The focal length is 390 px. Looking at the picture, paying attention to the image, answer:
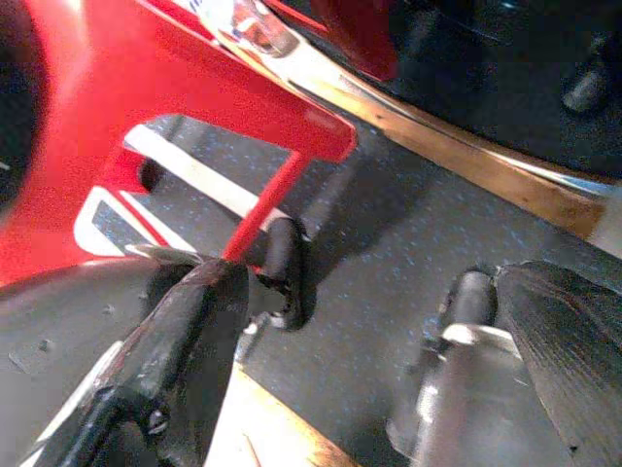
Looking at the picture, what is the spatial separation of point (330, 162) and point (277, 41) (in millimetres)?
256

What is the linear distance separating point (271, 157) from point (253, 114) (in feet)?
0.998

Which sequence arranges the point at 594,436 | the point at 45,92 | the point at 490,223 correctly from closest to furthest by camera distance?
the point at 594,436
the point at 45,92
the point at 490,223

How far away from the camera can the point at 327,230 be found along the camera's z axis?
0.660m

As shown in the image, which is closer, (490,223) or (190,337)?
(190,337)

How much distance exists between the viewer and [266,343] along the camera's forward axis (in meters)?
0.714

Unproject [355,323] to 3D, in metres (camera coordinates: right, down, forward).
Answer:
(0.072, 0.154, 0.641)

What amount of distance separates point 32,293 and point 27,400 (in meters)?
0.063

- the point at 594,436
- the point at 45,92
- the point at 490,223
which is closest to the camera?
the point at 594,436

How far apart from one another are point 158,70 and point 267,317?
1.677 feet

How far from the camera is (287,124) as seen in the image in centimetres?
44.2

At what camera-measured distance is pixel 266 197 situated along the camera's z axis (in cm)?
56.1

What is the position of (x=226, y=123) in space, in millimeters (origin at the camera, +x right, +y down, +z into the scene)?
(-78, -98, 364)

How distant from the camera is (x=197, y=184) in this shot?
29.24 inches

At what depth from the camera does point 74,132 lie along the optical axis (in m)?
0.274

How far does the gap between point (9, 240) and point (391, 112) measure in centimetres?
54.3

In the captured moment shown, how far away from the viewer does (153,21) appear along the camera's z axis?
0.858 ft

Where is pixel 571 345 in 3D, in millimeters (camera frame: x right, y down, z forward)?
(48, 21, 71)

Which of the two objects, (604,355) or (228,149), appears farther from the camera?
(228,149)

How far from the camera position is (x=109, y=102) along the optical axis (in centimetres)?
27.3

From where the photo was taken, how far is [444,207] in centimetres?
59.2

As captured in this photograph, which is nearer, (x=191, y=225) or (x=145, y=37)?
(x=145, y=37)

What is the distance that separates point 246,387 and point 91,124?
0.586 metres
